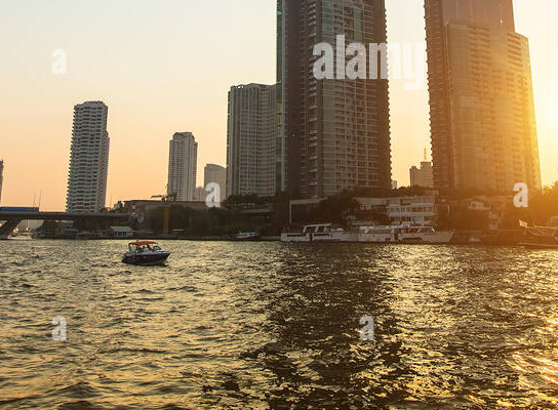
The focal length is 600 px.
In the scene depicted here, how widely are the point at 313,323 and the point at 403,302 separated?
1025cm

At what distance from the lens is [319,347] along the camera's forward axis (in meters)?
27.6

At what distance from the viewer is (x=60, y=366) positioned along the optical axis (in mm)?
25750

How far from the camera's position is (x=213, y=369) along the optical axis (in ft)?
80.4

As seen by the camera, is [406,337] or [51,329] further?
[51,329]

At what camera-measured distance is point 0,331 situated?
34.9 meters

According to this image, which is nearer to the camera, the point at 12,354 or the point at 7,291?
the point at 12,354

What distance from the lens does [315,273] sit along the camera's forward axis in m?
70.8

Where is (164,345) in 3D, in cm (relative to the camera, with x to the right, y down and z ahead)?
(-483, 612, 2951)

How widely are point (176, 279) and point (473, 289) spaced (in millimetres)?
31772

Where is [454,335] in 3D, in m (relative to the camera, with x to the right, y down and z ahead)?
(8.68, 6.24, 29.43)

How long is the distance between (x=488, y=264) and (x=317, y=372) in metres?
60.3

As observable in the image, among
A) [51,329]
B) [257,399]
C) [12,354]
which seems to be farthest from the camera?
[51,329]

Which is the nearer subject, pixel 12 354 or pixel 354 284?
pixel 12 354

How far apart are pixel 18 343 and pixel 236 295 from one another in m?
20.7

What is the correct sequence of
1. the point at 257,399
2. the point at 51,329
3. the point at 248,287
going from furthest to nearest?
the point at 248,287, the point at 51,329, the point at 257,399

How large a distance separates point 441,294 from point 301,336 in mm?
19934

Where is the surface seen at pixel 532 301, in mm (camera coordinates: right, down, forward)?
(17539, 6620, 40504)

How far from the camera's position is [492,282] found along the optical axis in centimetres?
5521

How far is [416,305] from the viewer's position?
40.5m

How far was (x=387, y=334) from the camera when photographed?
30.3m

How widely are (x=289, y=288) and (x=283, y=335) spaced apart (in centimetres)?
2325

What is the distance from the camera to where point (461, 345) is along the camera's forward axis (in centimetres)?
2686
